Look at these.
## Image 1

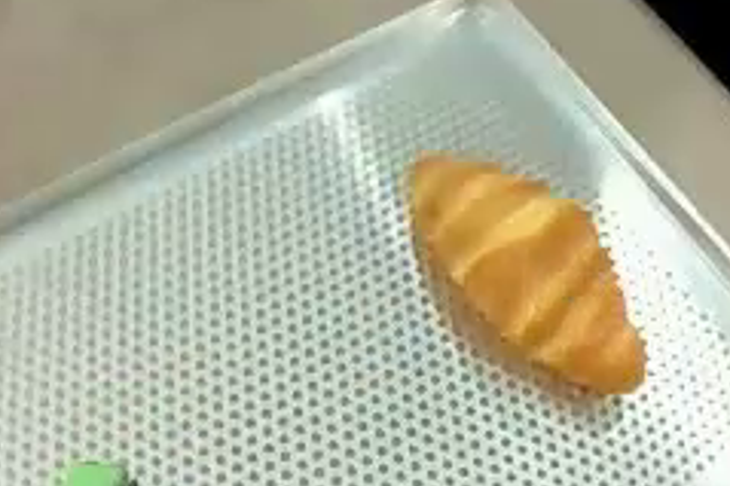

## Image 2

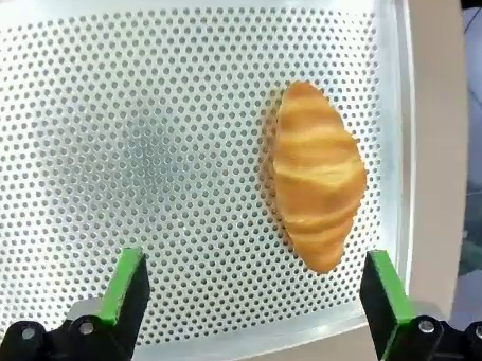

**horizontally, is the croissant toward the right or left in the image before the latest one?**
right

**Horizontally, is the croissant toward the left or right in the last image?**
right

